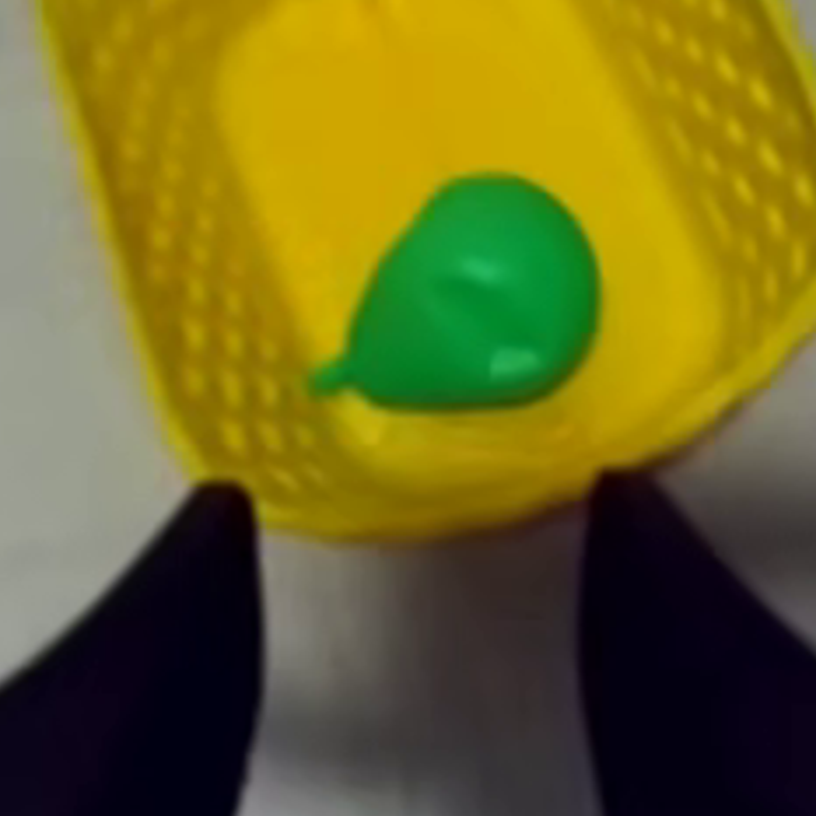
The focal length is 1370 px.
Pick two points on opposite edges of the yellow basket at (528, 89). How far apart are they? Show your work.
True span ≈ 17.5 cm
Edges: (99, 232), (784, 4)
Apparent span = √((784 − 99)² + (232 − 4)²) = 722 px
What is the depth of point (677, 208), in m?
0.41
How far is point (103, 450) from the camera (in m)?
0.41
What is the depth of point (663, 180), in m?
0.42
